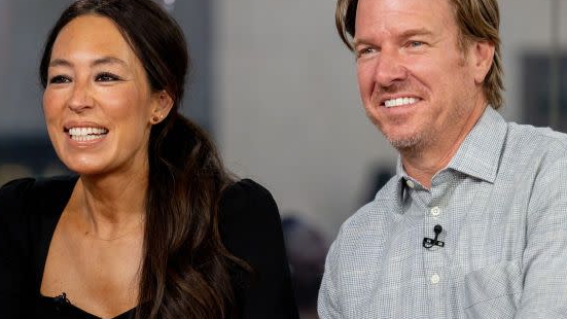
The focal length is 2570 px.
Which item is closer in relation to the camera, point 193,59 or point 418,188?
point 418,188

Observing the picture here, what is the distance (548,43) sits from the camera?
8.70 metres

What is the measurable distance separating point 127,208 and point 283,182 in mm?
3811

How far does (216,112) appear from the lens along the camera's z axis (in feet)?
28.5

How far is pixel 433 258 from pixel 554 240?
0.39m

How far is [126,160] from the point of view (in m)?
4.74

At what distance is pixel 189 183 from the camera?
4.82 meters

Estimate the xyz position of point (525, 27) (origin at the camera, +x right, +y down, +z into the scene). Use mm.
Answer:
(813, -444, 8671)

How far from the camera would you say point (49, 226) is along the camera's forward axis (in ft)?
16.2

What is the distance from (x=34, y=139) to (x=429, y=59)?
4.79 m

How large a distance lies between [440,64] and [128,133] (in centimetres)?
77

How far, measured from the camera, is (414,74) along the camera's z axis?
413 cm

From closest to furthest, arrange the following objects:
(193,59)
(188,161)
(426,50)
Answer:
(426,50) < (188,161) < (193,59)

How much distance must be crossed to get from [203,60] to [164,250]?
4041mm

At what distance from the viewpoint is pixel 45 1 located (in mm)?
8819

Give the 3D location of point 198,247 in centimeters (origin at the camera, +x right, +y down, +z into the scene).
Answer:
(-15, 16, 466)

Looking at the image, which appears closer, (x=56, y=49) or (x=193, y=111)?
(x=56, y=49)

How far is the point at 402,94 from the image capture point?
413cm

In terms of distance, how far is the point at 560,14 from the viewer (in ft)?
28.5

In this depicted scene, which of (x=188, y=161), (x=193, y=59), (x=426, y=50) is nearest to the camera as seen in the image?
(x=426, y=50)

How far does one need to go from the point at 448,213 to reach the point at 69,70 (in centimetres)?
88

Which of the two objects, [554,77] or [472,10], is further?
[554,77]

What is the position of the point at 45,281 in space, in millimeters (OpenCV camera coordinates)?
(-447, 229, 4830)
